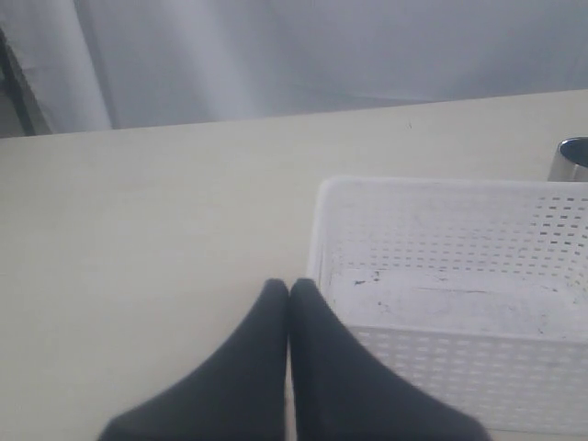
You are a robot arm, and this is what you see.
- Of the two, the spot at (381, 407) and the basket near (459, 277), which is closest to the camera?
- the spot at (381, 407)
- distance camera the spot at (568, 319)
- ~33.6 centimeters
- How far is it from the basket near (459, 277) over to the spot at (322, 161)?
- ~23.4 centimeters
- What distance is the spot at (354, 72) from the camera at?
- ~80.8 centimeters
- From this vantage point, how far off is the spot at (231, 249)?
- ~42.0 centimeters
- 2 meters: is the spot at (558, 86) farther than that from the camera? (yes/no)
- no
